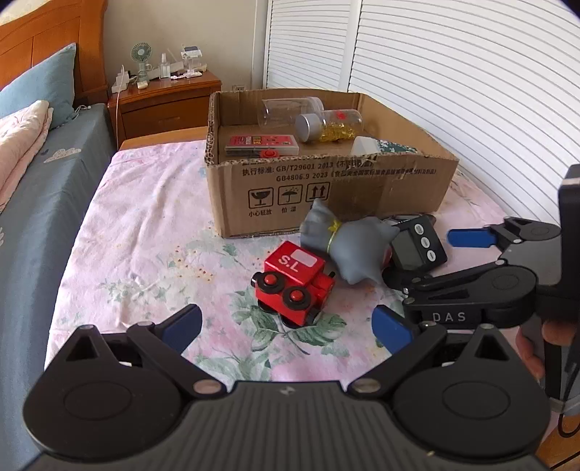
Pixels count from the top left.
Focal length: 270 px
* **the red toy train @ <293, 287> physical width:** 1.8 inches.
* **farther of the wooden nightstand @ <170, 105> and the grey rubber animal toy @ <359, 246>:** The wooden nightstand.
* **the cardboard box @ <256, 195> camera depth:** 8.2 inches.
